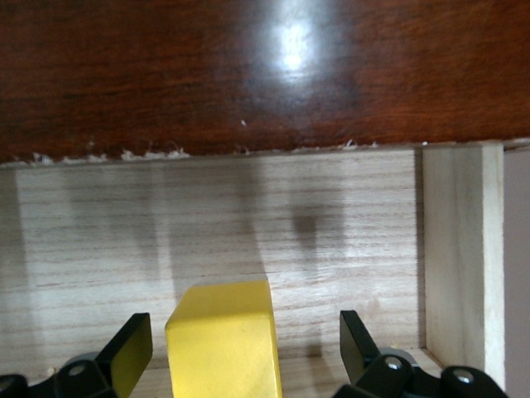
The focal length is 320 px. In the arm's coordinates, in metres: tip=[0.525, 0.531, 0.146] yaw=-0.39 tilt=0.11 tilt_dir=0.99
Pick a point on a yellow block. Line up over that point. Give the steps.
Yellow block: pixel (219, 329)
Spot straight below the gripper: (245, 317)
Offset right in the picture ≈ -0.011 m
Offset up in the picture ≈ 0.003 m
Picture right, in the arm's axes = (cos(yaw), sin(yaw)) = (cos(-0.39), sin(-0.39)) = (0.925, -0.380)
Picture up, in the arm's axes = (-sin(yaw), cos(yaw)) = (0.380, 0.925)
Move = offset right * picture right + offset up * picture up = -0.011 * (0.925, -0.380) + 0.003 * (0.380, 0.925) = (-0.009, 0.007) m
New position = tip + move = (0.525, 0.531) + (-0.009, 0.007) = (0.516, 0.538) m
Distance to move = sqrt((-0.009)^2 + 0.007^2) = 0.011 m
Lined up already (within 0.02 m)? 0.011 < 0.02, so yes
